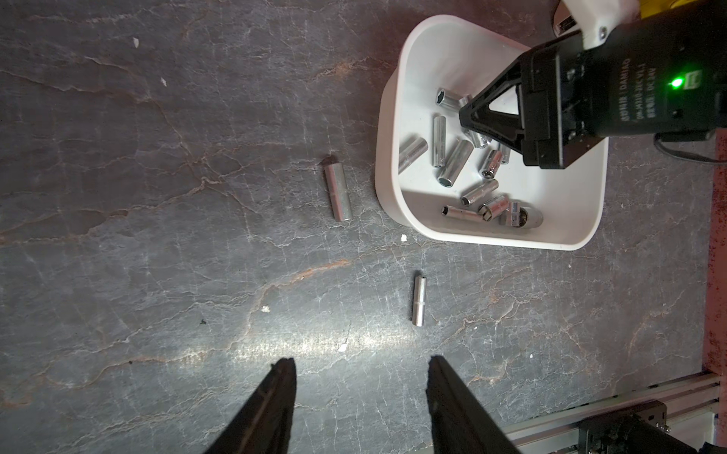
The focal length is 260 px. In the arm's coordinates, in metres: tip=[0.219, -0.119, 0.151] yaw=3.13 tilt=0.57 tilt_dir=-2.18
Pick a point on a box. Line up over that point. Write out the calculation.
Box: at (387, 157)
Where the gripper would land: (307, 284)
Offset right in the image ≈ 0.054 m
Offset up in the image ≈ 0.099 m
Image right, in the arm's axes = (cos(yaw), sin(yaw)) = (cos(3.13), sin(3.13)) = (-1.000, 0.012)
Image up, in the arm's axes = (-sin(yaw), cos(yaw)) = (-0.012, -1.000)
Move = offset right × image right + offset up × image up = 0.054 × (-1.000, 0.012) + 0.099 × (-0.012, -1.000) = (-0.055, -0.098) m
Target = tip + move = (0.219, -0.119) + (-0.055, -0.098) = (0.164, -0.217) m
Distance to move = √((-0.055)² + (-0.098)²) = 0.112 m
Already lined up (within 0.02 m)? 0.112 ≥ 0.02, so no
